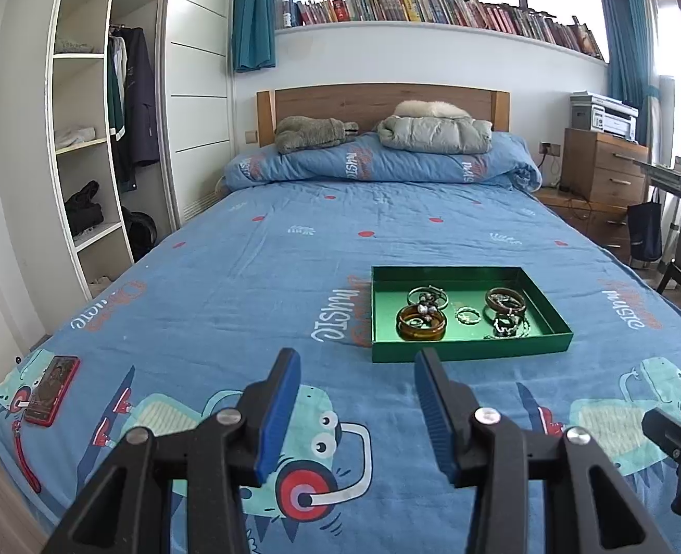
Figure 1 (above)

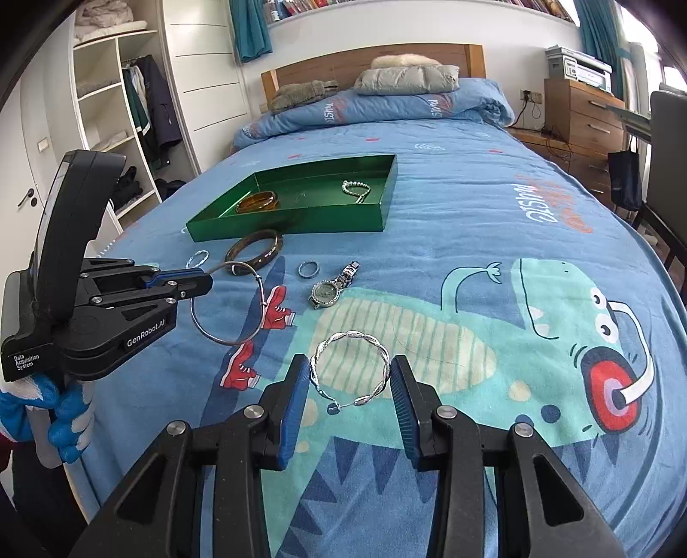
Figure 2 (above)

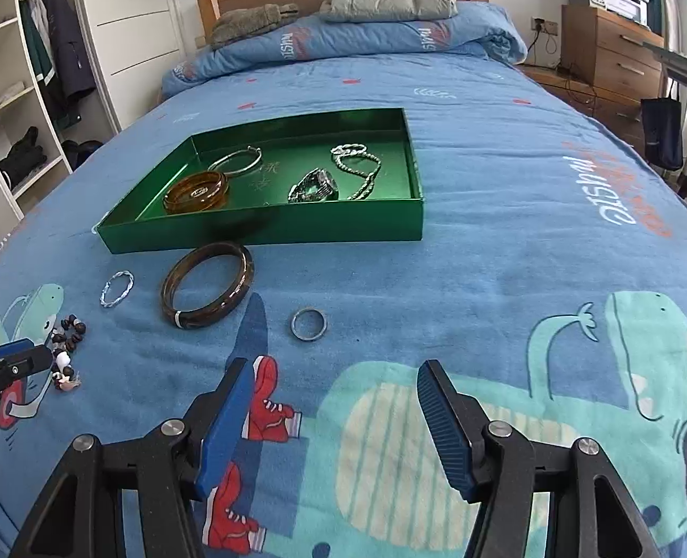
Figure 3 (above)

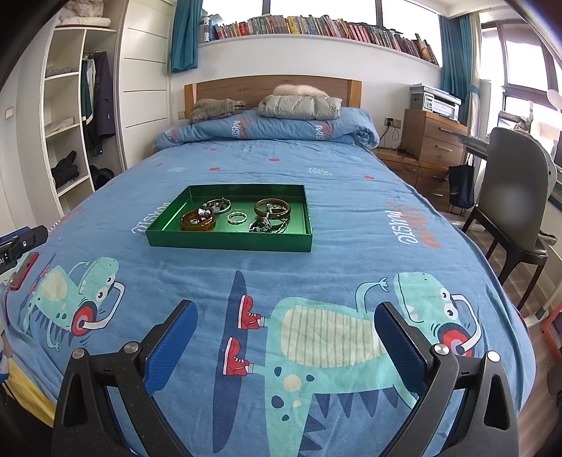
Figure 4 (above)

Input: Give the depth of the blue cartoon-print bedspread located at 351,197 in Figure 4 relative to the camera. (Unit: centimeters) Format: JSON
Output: {"answer_cm": 55.7}
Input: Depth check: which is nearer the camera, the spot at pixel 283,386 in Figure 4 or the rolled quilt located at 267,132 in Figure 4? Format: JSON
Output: {"answer": "spot at pixel 283,386 in Figure 4"}
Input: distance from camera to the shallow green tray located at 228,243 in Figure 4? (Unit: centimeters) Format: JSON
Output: {"answer_cm": 34.6}
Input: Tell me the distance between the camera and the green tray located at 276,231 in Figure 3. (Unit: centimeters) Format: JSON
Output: {"answer_cm": 23.4}
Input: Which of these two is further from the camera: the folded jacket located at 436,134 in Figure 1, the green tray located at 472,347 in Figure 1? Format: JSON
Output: {"answer": "folded jacket"}
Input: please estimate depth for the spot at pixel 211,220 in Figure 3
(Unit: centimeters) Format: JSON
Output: {"answer_cm": 23.2}
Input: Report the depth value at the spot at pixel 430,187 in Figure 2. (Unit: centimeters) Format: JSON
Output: {"answer_cm": 37.0}
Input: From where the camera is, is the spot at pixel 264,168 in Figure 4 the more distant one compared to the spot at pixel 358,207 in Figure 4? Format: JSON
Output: {"answer": true}
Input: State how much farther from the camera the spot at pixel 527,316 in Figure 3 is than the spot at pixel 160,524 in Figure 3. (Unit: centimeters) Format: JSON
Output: {"answer_cm": 13.0}
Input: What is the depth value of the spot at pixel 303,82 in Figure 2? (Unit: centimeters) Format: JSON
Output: {"answer_cm": 142.7}
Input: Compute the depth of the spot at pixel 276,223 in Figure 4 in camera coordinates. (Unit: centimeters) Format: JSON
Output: {"answer_cm": 42.7}
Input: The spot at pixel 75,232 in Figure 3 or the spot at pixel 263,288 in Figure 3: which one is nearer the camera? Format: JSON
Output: {"answer": "spot at pixel 263,288 in Figure 3"}
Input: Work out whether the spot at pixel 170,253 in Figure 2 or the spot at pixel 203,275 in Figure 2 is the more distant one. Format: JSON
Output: {"answer": "spot at pixel 170,253 in Figure 2"}
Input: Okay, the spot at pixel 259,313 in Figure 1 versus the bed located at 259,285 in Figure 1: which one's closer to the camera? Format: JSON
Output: {"answer": "spot at pixel 259,313 in Figure 1"}
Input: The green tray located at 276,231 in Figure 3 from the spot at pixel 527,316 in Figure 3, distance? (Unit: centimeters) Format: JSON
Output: {"answer_cm": 18.0}
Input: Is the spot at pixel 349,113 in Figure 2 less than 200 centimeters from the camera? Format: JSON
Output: {"answer": true}
